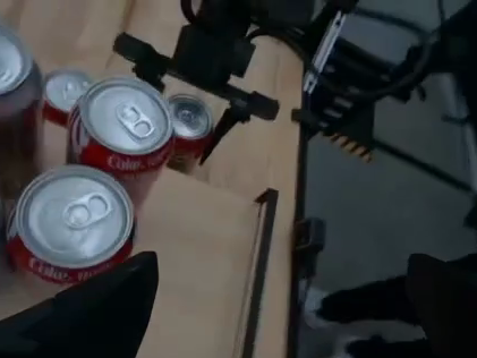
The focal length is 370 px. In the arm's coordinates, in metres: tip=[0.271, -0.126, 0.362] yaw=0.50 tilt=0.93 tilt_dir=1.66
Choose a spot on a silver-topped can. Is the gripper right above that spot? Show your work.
Silver-topped can: pixel (70, 233)
Spot straight below the gripper: (178, 323)
Gap right in the picture ≈ -0.060 m
Gap up in the picture ≈ 0.037 m
Picture right, in the arm's axes = (cos(yaw), sin(yaw)) = (cos(0.50), sin(0.50)) = (0.878, 0.479)
Picture up, in the arm's axes = (-sin(yaw), cos(yaw)) = (-0.479, 0.878)
Move = gap right × picture right + gap up × picture up = -0.060 × (0.878, 0.479) + 0.037 × (-0.479, 0.878) = (-0.070, 0.004) m
New position = tip + move = (0.271, -0.126) + (-0.070, 0.004) = (0.201, -0.122) m
Distance to move = √((-0.070)² + 0.004²) = 0.070 m
Lined up (within 0.02 m)? 0.070 ≥ 0.02, so no
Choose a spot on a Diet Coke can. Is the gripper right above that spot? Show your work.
Diet Coke can: pixel (120, 126)
Spot straight below the gripper: (178, 323)
Gap right in the picture ≈ -0.047 m
Gap up in the picture ≈ 0.106 m
Picture right, in the arm's axes = (cos(yaw), sin(yaw)) = (cos(0.50), sin(0.50)) = (0.878, 0.479)
Picture up, in the arm's axes = (-sin(yaw), cos(yaw)) = (-0.479, 0.878)
Move = gap right × picture right + gap up × picture up = -0.047 × (0.878, 0.479) + 0.106 × (-0.479, 0.878) = (-0.092, 0.071) m
New position = tip + move = (0.271, -0.126) + (-0.092, 0.071) = (0.179, -0.055) m
Distance to move = √((-0.092)² + 0.071²) = 0.116 m
Lined up (within 0.02 m)? 0.116 ≥ 0.02, so no
